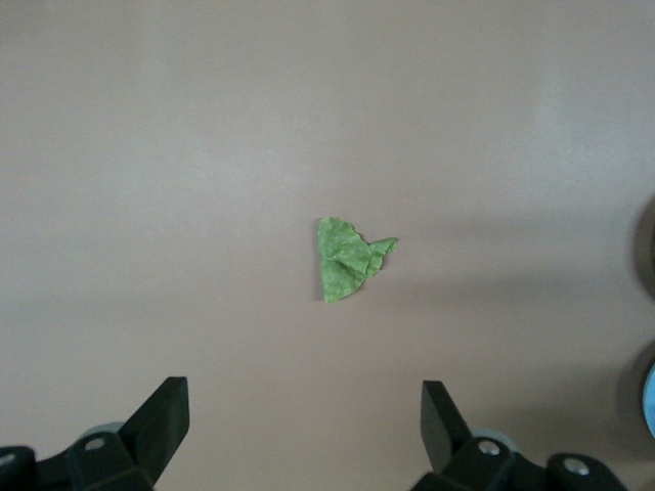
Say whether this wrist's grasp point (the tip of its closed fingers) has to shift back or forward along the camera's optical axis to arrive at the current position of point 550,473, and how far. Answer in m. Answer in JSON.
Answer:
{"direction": "back", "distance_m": 0.068}

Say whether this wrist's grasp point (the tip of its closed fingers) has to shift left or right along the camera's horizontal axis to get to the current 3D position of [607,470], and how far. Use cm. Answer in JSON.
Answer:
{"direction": "right", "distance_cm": 7.8}

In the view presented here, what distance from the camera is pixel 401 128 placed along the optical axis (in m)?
0.52

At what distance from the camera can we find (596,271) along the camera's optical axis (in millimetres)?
518

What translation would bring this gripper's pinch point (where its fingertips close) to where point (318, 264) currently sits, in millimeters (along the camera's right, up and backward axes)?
(-6, 42, -381)

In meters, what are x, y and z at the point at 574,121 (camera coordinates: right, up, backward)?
(0.309, 0.163, -0.498)

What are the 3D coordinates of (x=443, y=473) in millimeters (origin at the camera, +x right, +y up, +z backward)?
(27, -53, -93)

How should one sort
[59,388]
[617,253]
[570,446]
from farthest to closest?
1. [59,388]
2. [570,446]
3. [617,253]

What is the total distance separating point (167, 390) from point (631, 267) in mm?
587

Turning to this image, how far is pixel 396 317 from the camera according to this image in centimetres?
54.5

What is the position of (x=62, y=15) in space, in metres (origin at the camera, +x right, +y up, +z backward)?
(-0.361, 0.316, -0.531)

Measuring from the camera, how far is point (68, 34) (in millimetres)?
534

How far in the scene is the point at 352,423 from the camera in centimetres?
56.7

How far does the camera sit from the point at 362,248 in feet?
1.74

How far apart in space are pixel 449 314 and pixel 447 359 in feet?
0.21

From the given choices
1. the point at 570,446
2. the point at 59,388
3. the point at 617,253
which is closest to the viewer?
the point at 617,253

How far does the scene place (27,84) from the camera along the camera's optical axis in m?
0.55

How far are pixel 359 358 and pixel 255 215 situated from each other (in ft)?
0.81

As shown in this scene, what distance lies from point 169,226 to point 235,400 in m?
0.27

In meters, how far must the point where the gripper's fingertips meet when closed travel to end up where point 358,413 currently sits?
0.44

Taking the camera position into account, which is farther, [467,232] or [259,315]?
[259,315]

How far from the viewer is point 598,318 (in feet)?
1.72

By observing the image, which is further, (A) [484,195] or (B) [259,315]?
(B) [259,315]

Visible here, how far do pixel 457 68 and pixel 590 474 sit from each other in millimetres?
509

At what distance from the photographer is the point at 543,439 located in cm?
54.9

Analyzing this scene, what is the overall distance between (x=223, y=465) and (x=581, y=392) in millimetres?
523
